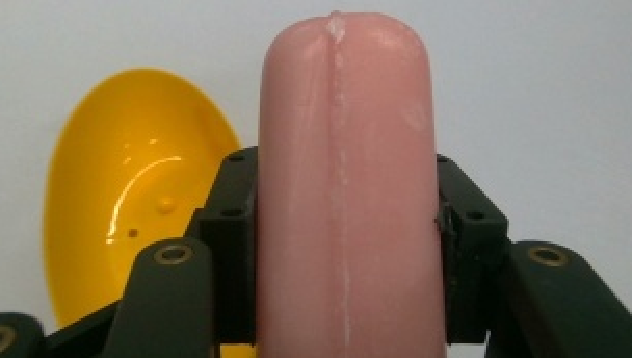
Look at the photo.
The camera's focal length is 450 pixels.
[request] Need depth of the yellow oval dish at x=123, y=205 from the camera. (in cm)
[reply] 18.0 cm
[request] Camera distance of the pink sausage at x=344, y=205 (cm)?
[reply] 7.9 cm
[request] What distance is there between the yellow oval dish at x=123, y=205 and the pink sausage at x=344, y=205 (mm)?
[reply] 131 mm
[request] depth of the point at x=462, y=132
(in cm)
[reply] 24.2 cm
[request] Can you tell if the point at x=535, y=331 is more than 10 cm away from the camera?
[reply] no
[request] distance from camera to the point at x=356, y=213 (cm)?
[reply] 7.9 cm
